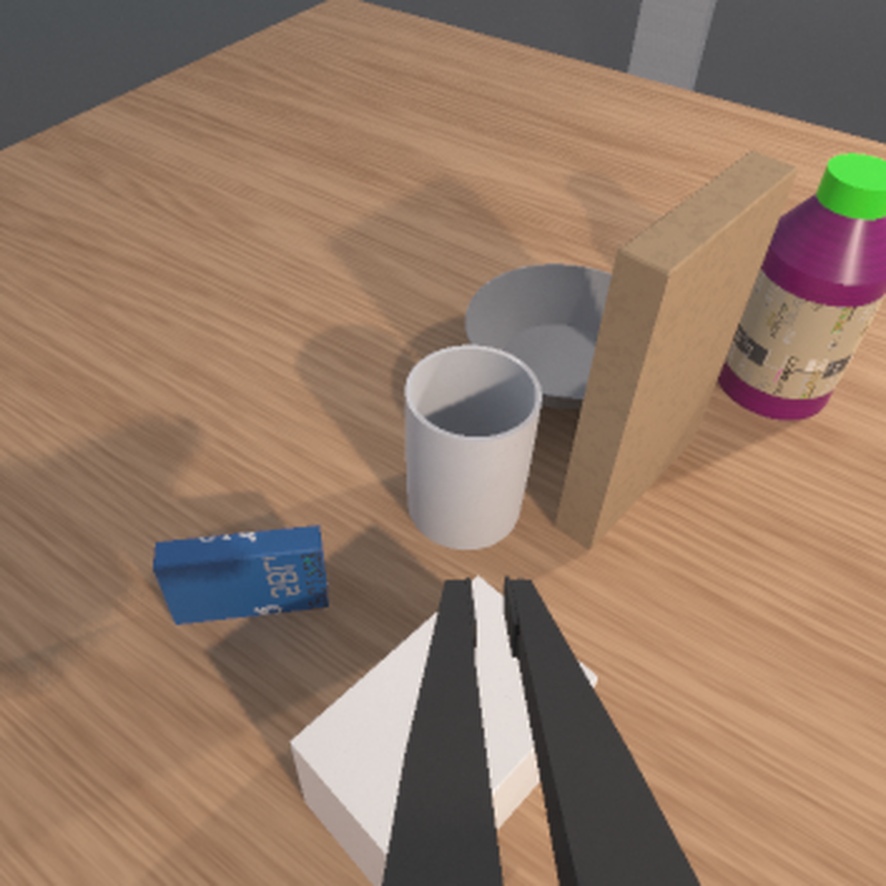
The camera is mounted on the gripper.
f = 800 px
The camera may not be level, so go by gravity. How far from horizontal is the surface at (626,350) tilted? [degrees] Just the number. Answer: 90
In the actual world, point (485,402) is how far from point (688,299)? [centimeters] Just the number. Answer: 10.5
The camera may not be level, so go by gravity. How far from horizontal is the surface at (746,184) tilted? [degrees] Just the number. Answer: 0
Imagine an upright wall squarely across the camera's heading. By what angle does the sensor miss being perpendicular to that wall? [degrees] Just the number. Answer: 42
